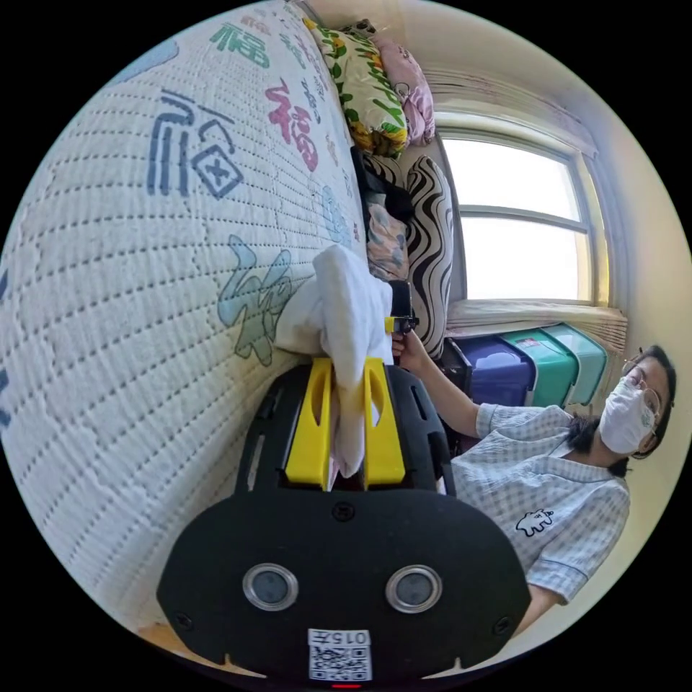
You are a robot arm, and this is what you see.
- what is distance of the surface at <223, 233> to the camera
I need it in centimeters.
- 7.0 cm
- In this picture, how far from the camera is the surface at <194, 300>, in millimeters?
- 61 mm
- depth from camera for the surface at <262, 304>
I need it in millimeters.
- 102 mm
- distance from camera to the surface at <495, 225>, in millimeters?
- 1006 mm
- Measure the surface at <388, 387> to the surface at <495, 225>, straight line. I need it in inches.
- 63.6 in
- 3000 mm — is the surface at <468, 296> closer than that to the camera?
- yes
